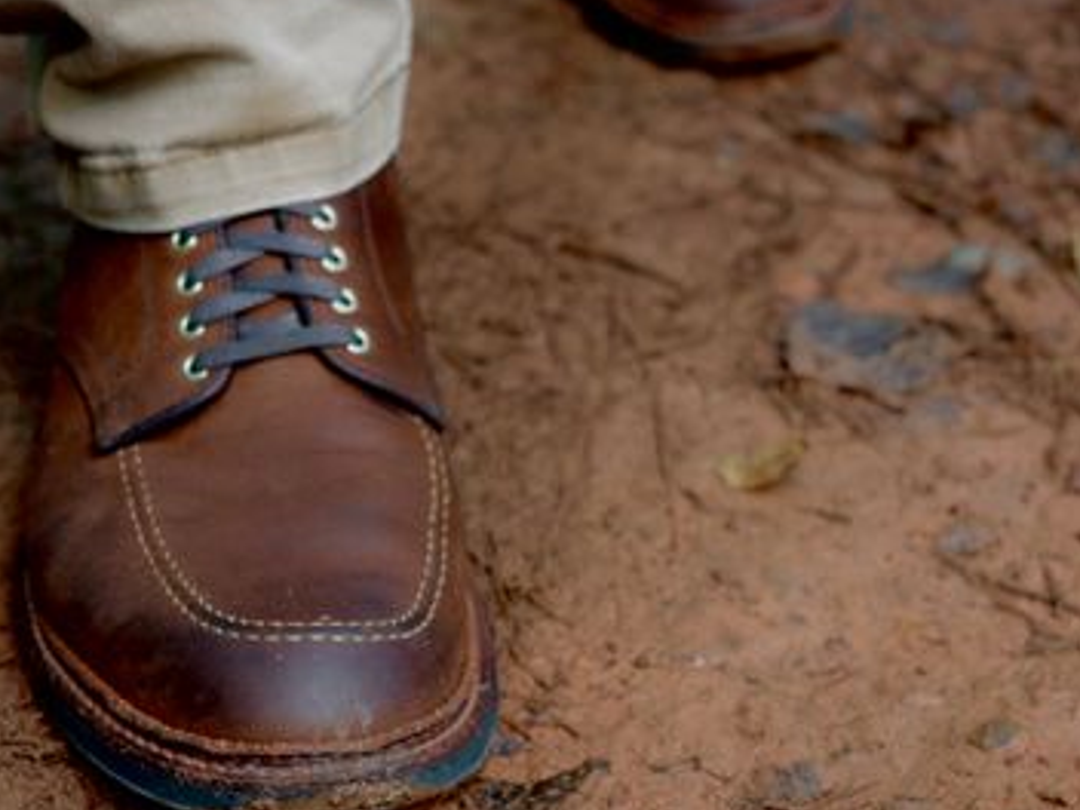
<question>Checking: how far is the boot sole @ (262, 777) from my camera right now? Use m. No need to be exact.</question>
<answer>around 0.71m</answer>
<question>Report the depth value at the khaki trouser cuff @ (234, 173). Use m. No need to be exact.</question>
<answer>around 0.77m</answer>
